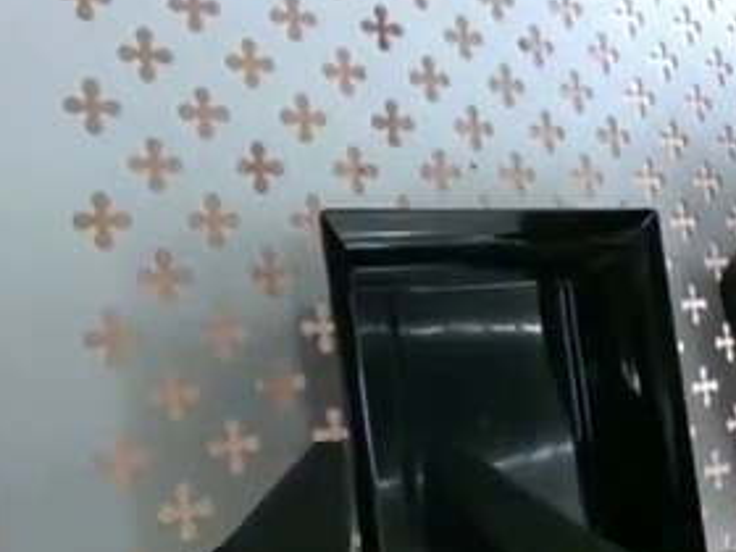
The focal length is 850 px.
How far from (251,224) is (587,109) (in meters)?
0.072

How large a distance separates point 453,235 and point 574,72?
5.2 cm

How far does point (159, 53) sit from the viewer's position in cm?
12.4

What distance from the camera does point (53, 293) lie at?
110mm

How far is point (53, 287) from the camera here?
111 millimetres

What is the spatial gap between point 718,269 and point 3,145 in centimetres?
13.3

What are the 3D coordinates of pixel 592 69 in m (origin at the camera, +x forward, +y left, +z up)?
(0.165, -0.041, 0.038)

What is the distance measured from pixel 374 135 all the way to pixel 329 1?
22 millimetres

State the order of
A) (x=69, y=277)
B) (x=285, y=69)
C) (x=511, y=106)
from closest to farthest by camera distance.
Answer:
(x=69, y=277) → (x=285, y=69) → (x=511, y=106)

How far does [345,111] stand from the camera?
0.451 ft

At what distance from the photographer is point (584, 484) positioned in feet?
0.472

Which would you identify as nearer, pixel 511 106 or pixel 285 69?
pixel 285 69

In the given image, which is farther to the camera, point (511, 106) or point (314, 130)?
point (511, 106)

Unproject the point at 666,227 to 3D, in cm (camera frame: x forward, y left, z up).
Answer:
(16.8, -5.7, 0.9)

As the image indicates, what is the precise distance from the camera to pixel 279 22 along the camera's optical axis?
137 millimetres

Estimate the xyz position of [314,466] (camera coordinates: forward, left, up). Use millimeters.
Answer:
(99, 6, -22)

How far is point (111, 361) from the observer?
4.43 inches

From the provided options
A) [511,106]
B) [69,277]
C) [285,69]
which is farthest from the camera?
[511,106]

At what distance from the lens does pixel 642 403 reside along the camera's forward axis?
0.139 meters

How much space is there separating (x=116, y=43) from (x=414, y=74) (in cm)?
4.9

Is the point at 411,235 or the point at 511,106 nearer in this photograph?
the point at 411,235

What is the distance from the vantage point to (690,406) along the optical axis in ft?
0.538
